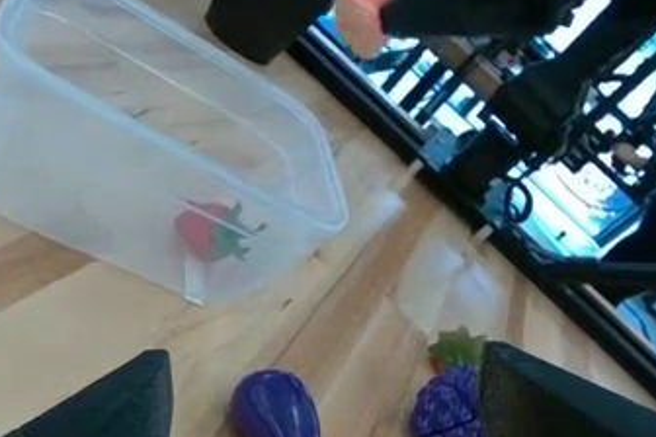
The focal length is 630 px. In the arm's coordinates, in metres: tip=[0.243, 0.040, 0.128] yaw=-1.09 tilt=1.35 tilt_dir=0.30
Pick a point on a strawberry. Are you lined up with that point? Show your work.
Strawberry: pixel (207, 225)
Where the gripper would land if it went straight down: below the image
Offset right in the image ≈ 0.017 m
Offset up in the image ≈ 0.162 m
Image right, in the arm's axes = (cos(yaw), sin(yaw)) = (cos(-1.09), sin(-1.09)) = (0.462, -0.887)
Image up, in the arm's axes = (-sin(yaw), cos(yaw)) = (0.887, 0.462)
Move = offset right · image right + offset up · image up = 0.017 · (0.462, -0.887) + 0.162 · (0.887, 0.462) = (0.152, 0.060) m
Goal = tip + move = (0.243, 0.040) + (0.152, 0.060) = (0.395, 0.100) m
Length of the move = √(0.152² + 0.060²) = 0.163 m
Lined up (within 0.02 m)? 0.163 ≥ 0.02, so no
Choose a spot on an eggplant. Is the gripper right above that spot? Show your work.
Eggplant: pixel (272, 402)
Where the gripper would land if it went straight down: below the image
Offset right in the image ≈ 0.077 m
Offset up in the image ≈ 0.112 m
Image right, in the arm's axes = (cos(yaw), sin(yaw)) = (cos(-1.09), sin(-1.09)) = (0.462, -0.887)
Image up, in the arm's axes = (-sin(yaw), cos(yaw)) = (0.887, 0.462)
Move = offset right · image right + offset up · image up = 0.077 · (0.462, -0.887) + 0.112 · (0.887, 0.462) = (0.135, -0.017) m
Goal = tip + move = (0.243, 0.040) + (0.135, -0.017) = (0.378, 0.023) m
Length of the move = √(0.135² + (-0.017)²) = 0.136 m
Lined up (within 0.02 m)? 0.136 ≥ 0.02, so no
